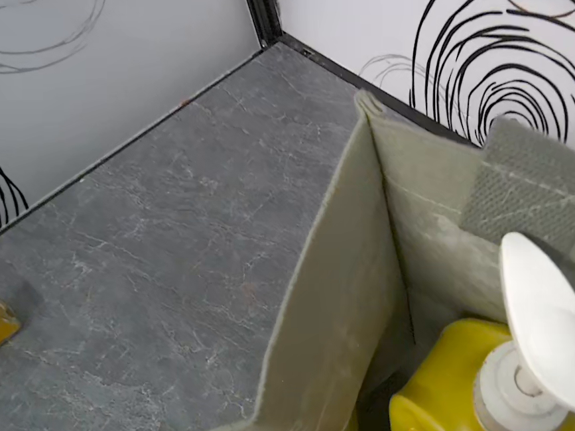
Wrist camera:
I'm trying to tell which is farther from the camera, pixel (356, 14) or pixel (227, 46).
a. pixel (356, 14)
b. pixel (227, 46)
b
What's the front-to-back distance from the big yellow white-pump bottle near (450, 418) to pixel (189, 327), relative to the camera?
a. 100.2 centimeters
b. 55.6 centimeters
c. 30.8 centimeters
c
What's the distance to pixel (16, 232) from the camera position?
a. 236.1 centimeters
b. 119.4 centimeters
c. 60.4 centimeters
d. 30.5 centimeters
c
